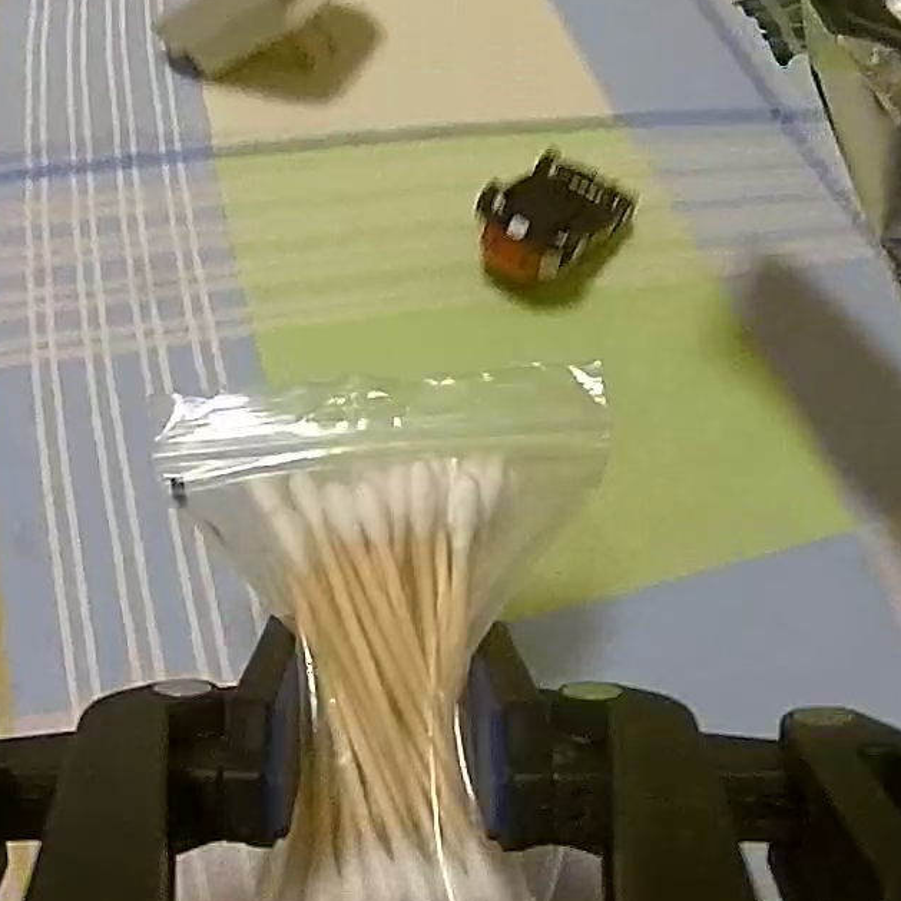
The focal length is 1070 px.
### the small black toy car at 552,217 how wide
3.2 cm

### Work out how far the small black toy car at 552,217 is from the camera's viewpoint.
30.8 cm

